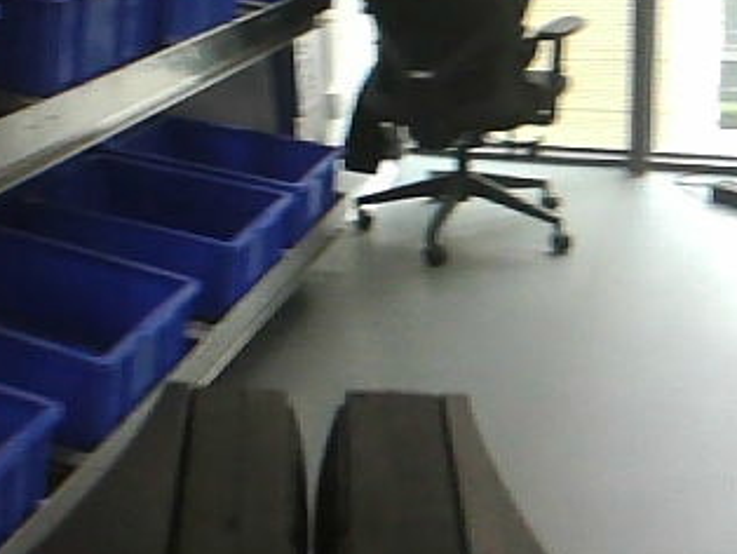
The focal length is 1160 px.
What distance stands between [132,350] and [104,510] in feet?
5.36

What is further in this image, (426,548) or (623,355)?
(623,355)

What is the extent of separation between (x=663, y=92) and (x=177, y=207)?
1.78 m

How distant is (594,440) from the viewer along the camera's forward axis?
6.874 ft

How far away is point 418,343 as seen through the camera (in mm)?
2468

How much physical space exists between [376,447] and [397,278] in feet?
8.90

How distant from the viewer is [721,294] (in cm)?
276.8

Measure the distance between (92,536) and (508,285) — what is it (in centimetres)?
271.7

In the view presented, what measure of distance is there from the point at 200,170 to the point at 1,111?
42.00 inches

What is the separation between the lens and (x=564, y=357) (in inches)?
95.21

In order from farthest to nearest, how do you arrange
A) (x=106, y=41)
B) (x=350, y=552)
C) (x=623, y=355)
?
(x=623, y=355)
(x=106, y=41)
(x=350, y=552)

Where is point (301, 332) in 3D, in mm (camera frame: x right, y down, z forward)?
(-147, 121, 2551)

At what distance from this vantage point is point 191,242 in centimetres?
211.9

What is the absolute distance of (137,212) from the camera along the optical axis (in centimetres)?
250.3

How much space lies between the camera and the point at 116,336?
75.69 inches

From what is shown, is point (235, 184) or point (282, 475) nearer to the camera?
point (282, 475)

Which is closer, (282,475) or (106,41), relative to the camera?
(282,475)

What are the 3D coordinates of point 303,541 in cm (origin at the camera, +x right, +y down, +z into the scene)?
(-0.5, 2.2, 9.9)

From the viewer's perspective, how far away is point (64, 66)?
1577mm

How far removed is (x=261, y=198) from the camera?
8.026 ft

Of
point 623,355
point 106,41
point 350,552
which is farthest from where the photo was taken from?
point 623,355

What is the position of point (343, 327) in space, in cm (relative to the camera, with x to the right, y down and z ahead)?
(-5.4, 11.0, 255.6)

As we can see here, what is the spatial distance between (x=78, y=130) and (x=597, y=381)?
3.820 ft
